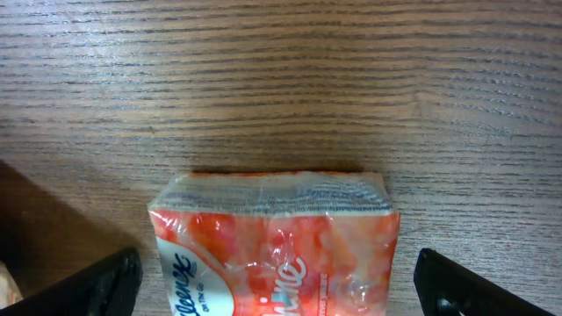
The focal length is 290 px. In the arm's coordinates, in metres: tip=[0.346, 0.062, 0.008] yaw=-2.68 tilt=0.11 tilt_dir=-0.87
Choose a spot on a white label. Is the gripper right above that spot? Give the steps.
White label: pixel (199, 294)
Where the gripper would land: (277, 261)
Error right in the image ≈ -0.023 m
Error up in the image ≈ -0.004 m
Image right, in the arm's axes = (cos(yaw), sin(yaw)) = (cos(-2.68), sin(-2.68)) = (-0.895, -0.445)
Image up, in the arm's axes = (-sin(yaw), cos(yaw)) = (0.445, -0.895)
Move = error right × image right + error up × image up = -0.023 × (-0.895, -0.445) + (-0.004) × (0.445, -0.895) = (0.019, 0.014) m
New position = tip + move = (0.346, 0.062) + (0.019, 0.014) = (0.365, 0.076) m
Length of the move = √(0.019² + 0.014²) = 0.024 m
Lined up (within 0.02 m)? 0.024 ≥ 0.02, so no
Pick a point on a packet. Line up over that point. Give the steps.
Packet: pixel (276, 240)
Where the gripper would land: (277, 261)
Error right in the image ≈ 0.000 m
Error up in the image ≈ 0.016 m
Image right, in the arm's axes = (cos(yaw), sin(yaw)) = (cos(-2.68), sin(-2.68)) = (-0.895, -0.445)
Image up, in the arm's axes = (-sin(yaw), cos(yaw)) = (0.445, -0.895)
Move = error right × image right + error up × image up = 0.000 × (-0.895, -0.445) + 0.016 × (0.445, -0.895) = (0.007, -0.014) m
New position = tip + move = (0.346, 0.062) + (0.007, -0.014) = (0.353, 0.048) m
Length of the move = √(0.007² + (-0.014)²) = 0.016 m
Lined up already (within 0.02 m)? 0.016 < 0.02, so yes
